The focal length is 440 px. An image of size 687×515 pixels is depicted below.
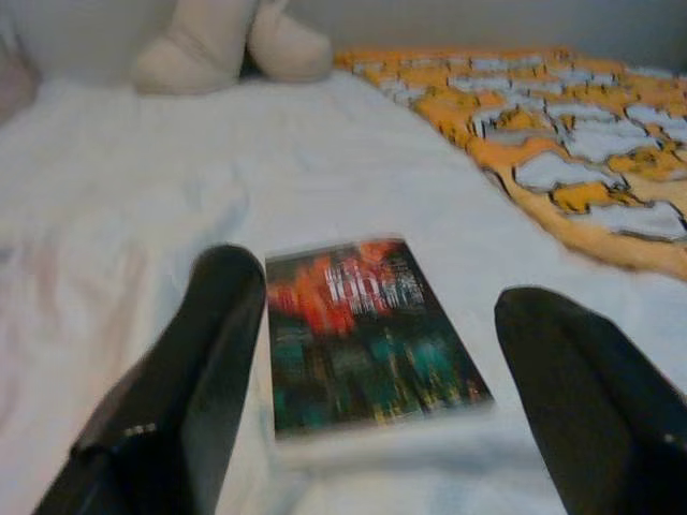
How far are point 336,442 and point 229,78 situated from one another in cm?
92.4

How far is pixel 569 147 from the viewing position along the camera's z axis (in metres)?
0.65

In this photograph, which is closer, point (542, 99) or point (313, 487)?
point (313, 487)

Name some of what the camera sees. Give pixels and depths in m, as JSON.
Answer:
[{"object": "book", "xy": [366, 338], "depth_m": 0.327}]

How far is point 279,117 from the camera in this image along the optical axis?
805 mm

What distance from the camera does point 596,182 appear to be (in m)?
0.55

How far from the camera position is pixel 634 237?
15.94 inches

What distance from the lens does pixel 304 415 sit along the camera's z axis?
27.6cm

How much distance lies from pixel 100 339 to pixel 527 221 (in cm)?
42.8

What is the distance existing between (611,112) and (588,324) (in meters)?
0.90

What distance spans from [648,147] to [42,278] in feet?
2.61

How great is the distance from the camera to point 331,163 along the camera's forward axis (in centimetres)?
62.7

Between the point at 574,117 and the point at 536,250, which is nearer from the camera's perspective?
the point at 536,250

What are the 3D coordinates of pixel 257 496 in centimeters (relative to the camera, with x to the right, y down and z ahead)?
(-4.9, 13.1, 24.0)

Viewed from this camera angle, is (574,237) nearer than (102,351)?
No

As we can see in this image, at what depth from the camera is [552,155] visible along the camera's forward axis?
0.62 meters

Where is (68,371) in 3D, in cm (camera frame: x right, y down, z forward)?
(-19.8, 8.0, 31.1)

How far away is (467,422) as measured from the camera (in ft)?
0.90
